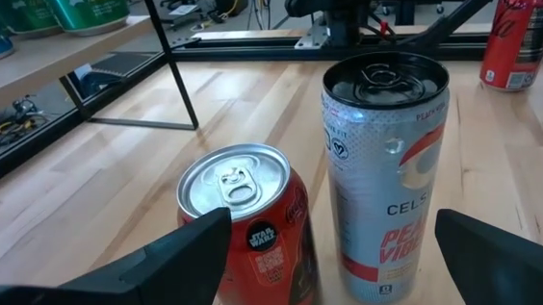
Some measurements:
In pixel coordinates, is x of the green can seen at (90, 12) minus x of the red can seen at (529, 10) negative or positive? negative
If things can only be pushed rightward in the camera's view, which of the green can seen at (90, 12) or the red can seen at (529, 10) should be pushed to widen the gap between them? the red can
